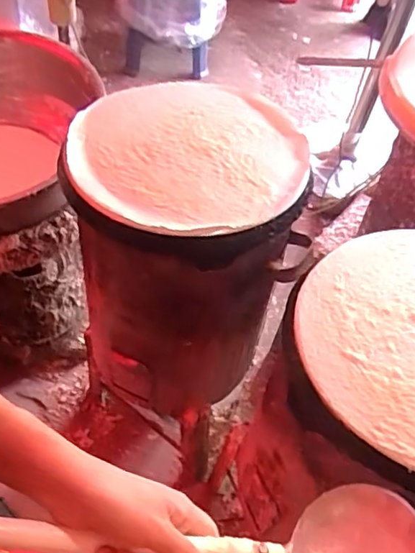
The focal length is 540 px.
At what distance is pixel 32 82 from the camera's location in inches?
51.05

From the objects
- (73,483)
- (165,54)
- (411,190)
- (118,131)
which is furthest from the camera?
(165,54)

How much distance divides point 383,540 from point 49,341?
1.201m

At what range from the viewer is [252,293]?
0.885 m

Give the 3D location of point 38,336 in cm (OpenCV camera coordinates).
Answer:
(-45.0, 16.1, 141.1)

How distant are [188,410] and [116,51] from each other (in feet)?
6.591

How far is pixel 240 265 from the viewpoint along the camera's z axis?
2.704ft

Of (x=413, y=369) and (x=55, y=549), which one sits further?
(x=413, y=369)

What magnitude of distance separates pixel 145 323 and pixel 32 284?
40.5 centimetres

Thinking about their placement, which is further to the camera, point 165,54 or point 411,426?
point 165,54

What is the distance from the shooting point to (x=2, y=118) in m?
1.337

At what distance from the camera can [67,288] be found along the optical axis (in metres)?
1.395

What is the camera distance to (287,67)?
8.778 ft

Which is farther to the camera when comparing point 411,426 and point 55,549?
point 411,426

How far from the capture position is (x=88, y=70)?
48.06 inches

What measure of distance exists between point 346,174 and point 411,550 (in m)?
1.860

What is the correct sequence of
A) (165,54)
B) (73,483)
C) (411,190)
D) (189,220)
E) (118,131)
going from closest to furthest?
(73,483), (189,220), (118,131), (411,190), (165,54)

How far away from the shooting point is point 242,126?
37.49 inches

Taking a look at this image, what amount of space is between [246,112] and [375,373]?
51.3 cm

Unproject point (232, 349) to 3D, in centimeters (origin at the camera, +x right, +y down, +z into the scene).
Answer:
(4.5, 13.6, 99.0)

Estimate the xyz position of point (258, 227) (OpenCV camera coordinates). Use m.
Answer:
(0.071, -0.065, 0.806)

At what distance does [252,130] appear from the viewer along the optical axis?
0.946m

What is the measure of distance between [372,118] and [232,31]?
3.065 feet
